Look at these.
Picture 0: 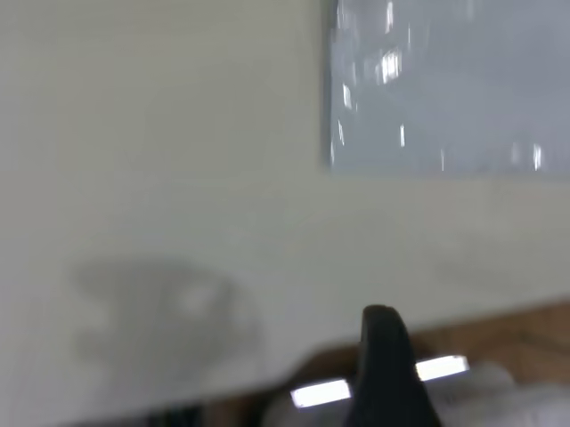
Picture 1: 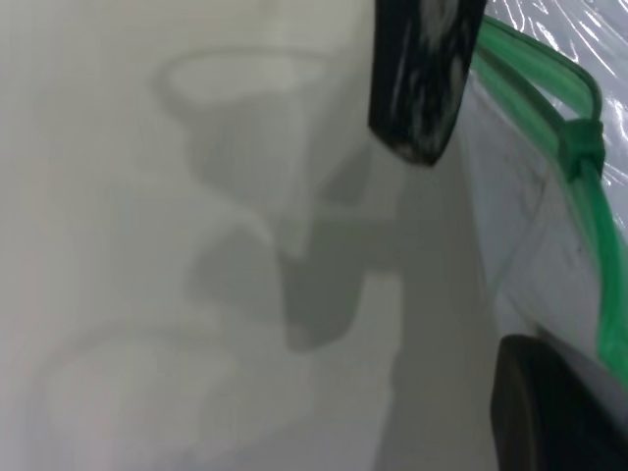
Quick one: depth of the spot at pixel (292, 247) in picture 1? Roughly 210 mm
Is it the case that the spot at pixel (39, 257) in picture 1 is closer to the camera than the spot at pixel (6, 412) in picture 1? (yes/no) No
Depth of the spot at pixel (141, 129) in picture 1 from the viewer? Roughly 235 mm
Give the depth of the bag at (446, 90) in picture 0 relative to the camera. Roughly 593 mm
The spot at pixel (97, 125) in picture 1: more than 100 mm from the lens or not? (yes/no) Yes
